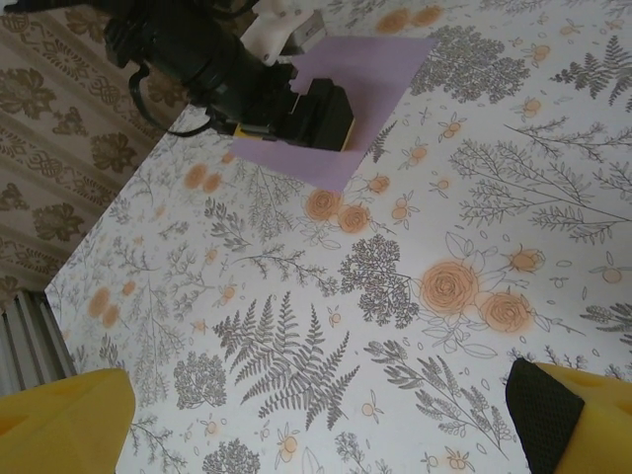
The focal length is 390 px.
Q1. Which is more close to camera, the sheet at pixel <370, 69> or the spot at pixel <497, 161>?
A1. The spot at pixel <497, 161> is closest.

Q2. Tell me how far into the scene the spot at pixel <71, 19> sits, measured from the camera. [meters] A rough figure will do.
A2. Estimated at 0.52 meters.

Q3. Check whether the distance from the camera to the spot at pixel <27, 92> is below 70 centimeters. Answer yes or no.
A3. yes

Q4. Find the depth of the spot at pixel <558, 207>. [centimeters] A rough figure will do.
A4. 27 centimeters.

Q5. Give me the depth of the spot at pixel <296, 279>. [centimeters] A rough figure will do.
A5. Roughly 35 centimeters.

